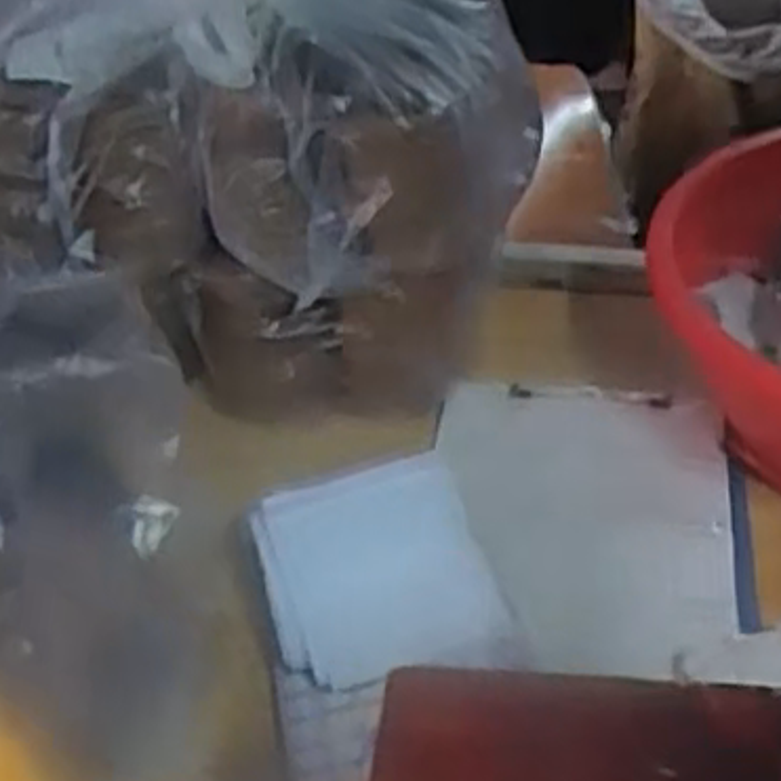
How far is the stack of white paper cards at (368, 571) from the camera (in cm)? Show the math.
Edge pixels: (269, 615), (486, 559)
Actual span ~ 12.9 cm
Span in the image = sqrt((486 - 269)**2 + (615 - 559)**2) = 224 px
Focal length ~ 1330 px
Depth = focal length * actual span / span in the image = 1330 * 12.9 / 224 = 76.6 cm
